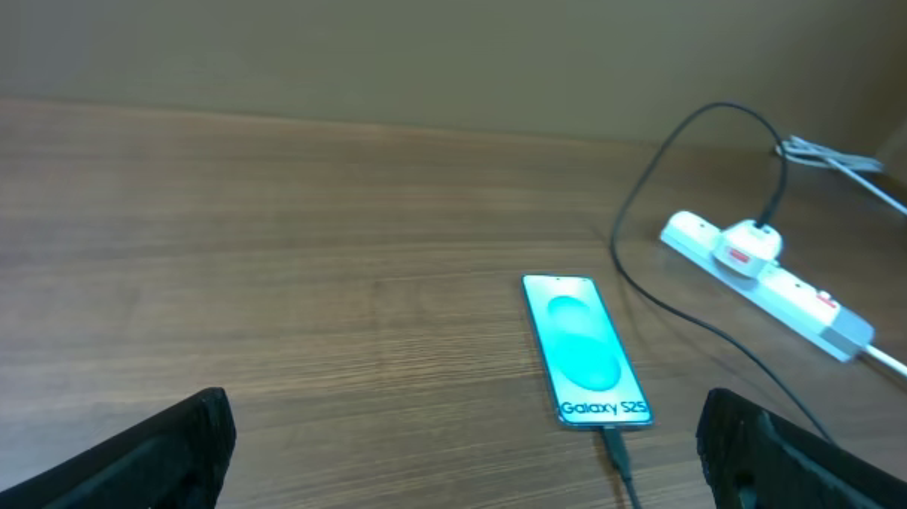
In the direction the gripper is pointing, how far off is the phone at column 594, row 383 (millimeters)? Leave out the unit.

201

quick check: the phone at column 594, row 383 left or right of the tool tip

right

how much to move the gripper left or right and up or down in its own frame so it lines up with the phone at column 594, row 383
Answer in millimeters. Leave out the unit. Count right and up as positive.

(91, -176)

